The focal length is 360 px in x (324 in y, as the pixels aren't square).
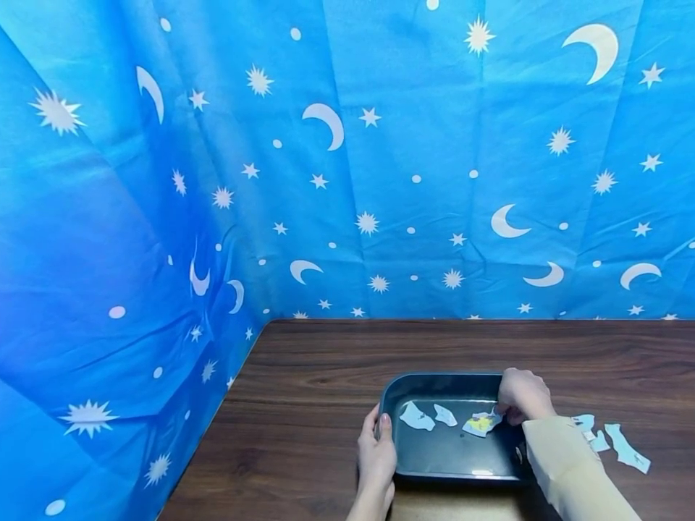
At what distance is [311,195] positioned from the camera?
0.623 m

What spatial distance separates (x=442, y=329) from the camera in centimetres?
71.6

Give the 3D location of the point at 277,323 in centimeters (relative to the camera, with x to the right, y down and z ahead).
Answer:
(-14.9, 15.3, 82.0)

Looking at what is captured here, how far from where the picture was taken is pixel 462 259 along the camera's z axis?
63.0 cm

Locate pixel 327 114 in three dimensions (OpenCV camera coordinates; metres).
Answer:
(-0.028, -0.236, 0.526)

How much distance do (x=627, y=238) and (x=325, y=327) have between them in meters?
0.606

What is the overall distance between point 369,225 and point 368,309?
0.752 feet

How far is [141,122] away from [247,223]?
0.900 feet

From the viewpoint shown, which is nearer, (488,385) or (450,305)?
(488,385)

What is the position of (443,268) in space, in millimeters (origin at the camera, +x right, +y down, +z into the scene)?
(182, 17, 653)

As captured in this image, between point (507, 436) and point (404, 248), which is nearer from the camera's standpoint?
point (507, 436)

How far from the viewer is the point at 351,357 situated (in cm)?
69.5

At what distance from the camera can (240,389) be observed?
2.286 feet

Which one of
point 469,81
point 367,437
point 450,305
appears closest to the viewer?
point 469,81

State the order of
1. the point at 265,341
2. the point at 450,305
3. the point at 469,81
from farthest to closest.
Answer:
the point at 265,341 → the point at 450,305 → the point at 469,81

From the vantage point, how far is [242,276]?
72.8 cm

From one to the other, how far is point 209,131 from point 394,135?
280mm

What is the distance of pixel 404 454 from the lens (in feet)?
1.718

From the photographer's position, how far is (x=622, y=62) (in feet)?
1.311

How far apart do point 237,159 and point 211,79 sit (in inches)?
5.00

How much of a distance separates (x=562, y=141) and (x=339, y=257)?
0.431 meters

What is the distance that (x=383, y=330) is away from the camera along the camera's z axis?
0.744m

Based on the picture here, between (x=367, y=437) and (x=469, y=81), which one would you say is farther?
(x=367, y=437)
